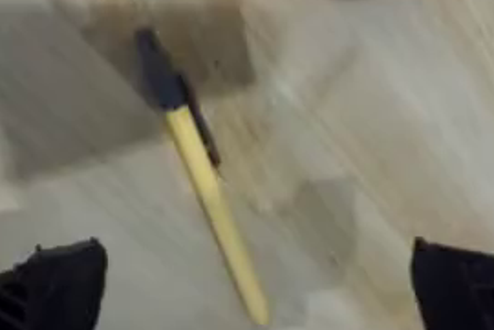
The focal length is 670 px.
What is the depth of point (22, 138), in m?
0.26
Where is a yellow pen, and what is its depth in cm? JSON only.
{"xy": [163, 79], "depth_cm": 26.9}
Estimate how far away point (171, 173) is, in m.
0.29
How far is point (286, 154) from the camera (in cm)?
30.9
